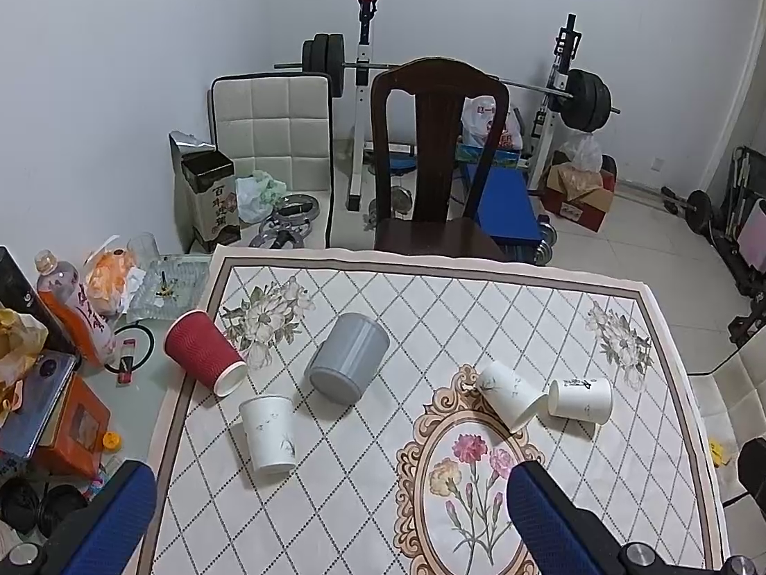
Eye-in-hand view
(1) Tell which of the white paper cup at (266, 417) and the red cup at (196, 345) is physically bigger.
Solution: The red cup
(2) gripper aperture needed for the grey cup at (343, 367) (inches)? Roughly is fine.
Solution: Approximately 3 inches
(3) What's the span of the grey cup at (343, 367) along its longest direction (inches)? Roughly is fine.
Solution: Approximately 5 inches
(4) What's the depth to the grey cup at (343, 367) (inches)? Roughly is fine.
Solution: Approximately 21 inches
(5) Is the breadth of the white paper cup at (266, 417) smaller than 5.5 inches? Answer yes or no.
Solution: Yes
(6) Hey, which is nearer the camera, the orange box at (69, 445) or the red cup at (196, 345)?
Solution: The orange box
